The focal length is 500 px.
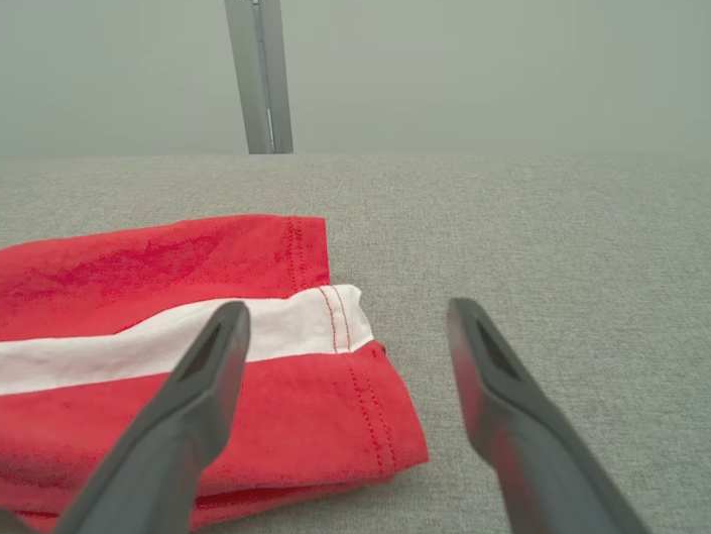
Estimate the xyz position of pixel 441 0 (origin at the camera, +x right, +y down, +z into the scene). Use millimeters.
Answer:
(107, -335, 630)

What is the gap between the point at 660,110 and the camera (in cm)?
69.2

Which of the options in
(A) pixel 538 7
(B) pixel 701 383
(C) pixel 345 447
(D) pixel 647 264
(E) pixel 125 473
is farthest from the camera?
(A) pixel 538 7

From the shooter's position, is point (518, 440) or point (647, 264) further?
point (647, 264)

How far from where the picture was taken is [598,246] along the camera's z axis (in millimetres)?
310

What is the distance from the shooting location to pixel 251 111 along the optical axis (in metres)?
0.697

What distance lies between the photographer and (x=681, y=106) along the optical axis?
2.261 feet

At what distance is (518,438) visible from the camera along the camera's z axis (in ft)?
0.247

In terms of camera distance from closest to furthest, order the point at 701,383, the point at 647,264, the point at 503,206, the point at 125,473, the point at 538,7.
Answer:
the point at 125,473 → the point at 701,383 → the point at 647,264 → the point at 503,206 → the point at 538,7

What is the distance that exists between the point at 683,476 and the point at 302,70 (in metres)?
0.631

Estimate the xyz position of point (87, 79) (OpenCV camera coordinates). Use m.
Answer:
(-0.378, -0.265, 0.678)

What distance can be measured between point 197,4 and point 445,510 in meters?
0.669

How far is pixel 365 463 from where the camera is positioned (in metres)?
0.169

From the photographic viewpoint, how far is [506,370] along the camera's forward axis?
89 mm

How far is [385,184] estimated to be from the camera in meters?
0.376

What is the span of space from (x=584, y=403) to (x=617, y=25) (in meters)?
0.607

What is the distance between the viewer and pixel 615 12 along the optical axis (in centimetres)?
63.1

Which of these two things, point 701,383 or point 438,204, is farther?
point 438,204

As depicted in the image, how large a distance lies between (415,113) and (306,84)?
157 mm

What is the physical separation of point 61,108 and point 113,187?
437 mm

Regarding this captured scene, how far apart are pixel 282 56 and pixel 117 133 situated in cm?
27.4

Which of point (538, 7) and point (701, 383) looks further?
point (538, 7)

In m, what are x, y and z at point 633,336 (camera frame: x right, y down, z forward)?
(0.135, 0.034, 0.245)
